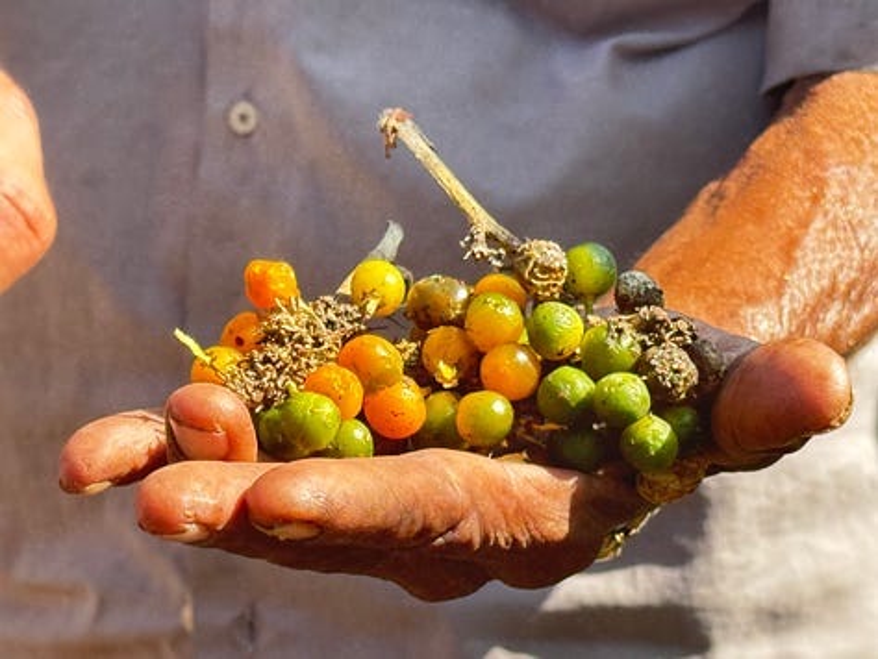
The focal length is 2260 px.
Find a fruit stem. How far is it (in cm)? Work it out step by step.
Location: (449, 184)
Opposite edges: (386, 110), (508, 256)
Size in the image = √((508 − 386)² + (256 − 110)²) = 190 px
Actual size ≈ 4.1 cm
Distance from the camera = focal length × actual size / size in the image = 2260 × 4.1 / 190 = 48.8 cm
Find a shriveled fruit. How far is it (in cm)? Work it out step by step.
Location: (438, 302)
Opposite edges: (406, 310), (469, 293)
Size in the image = √((469 − 406)² + (310 − 293)²) = 65 px
Actual size ≈ 1.4 cm
Distance from the camera = focal length × actual size / size in the image = 2260 × 1.4 / 65 = 48.7 cm
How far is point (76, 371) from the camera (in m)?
0.592
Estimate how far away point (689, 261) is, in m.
0.534
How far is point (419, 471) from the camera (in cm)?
42.6
